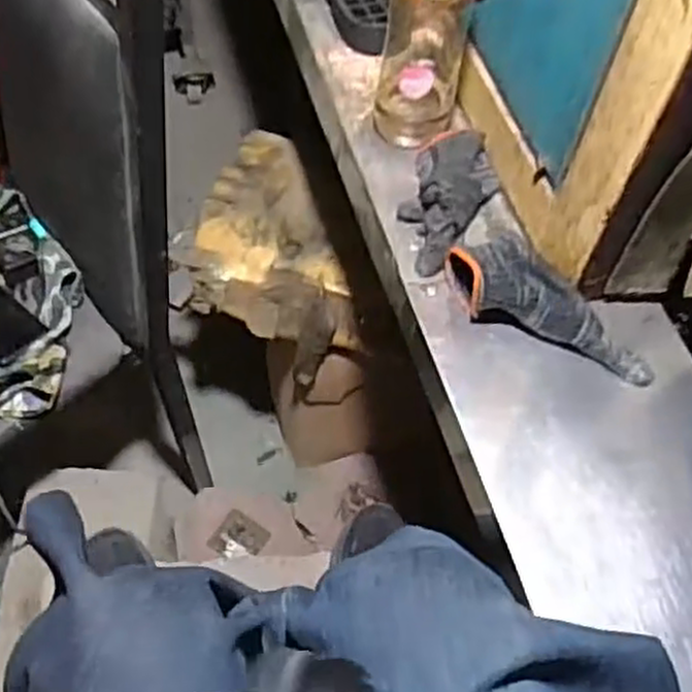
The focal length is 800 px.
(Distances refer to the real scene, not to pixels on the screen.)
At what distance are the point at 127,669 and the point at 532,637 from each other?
21.1cm

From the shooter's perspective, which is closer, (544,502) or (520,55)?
(544,502)

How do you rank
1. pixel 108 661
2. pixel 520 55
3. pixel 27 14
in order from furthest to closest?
1. pixel 27 14
2. pixel 520 55
3. pixel 108 661

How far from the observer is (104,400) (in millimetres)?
1415

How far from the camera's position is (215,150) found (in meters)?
2.044

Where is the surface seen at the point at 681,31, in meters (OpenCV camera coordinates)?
(0.197, -0.184, 0.538)

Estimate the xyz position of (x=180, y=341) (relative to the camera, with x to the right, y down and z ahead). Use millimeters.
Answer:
(-330, -6, 1577)

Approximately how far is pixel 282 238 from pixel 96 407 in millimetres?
531

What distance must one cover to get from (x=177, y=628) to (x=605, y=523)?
34.6 centimetres

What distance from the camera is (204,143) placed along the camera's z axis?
6.647 ft

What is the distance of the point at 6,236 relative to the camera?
1.007 m

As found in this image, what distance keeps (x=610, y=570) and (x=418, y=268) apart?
30.6 cm

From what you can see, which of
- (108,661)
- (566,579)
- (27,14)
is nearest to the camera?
(108,661)

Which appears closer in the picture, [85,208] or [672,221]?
[672,221]

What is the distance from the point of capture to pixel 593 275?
695mm

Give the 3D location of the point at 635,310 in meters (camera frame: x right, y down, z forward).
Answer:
(0.249, -0.026, 0.744)

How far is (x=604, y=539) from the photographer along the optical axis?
59.7cm

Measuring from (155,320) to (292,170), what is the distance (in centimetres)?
35.4

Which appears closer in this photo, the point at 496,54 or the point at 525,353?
the point at 525,353

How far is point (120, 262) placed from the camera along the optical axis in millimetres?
926

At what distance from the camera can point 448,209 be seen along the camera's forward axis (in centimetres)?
74.7

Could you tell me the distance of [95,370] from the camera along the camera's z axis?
98.7cm

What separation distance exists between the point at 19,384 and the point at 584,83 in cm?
64.9
